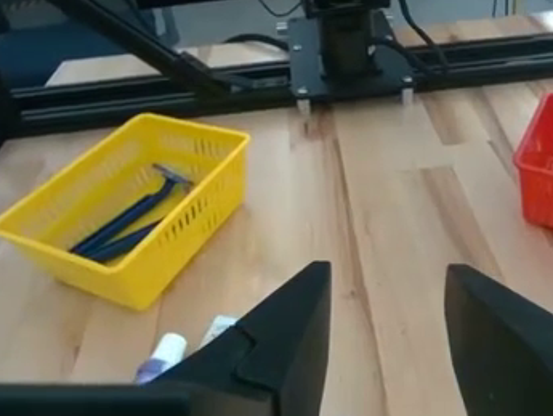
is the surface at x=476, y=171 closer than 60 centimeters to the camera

yes

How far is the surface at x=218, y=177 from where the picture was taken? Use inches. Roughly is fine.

15

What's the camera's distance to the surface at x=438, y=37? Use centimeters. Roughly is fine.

62

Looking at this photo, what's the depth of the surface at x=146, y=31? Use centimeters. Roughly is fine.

51

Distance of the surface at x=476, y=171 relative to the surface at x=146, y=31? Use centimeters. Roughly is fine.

33

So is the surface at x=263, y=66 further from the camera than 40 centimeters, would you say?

yes

